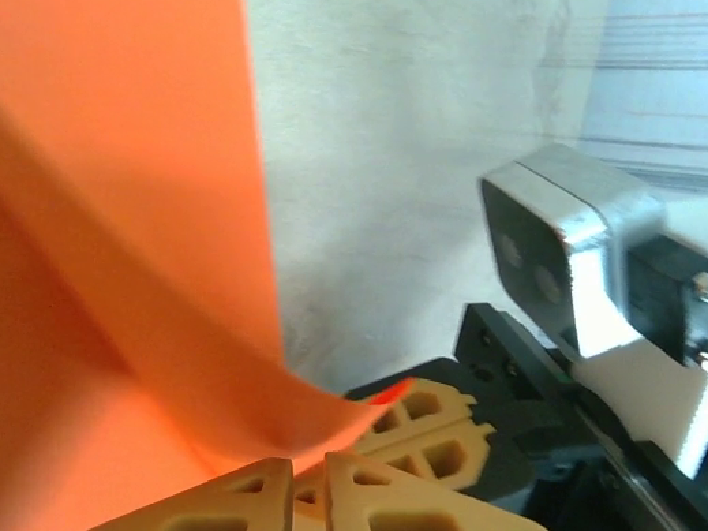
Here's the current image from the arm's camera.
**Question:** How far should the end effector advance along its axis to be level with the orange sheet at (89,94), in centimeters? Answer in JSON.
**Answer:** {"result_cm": 2.0}

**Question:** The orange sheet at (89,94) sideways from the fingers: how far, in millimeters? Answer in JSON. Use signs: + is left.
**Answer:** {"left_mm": 35}

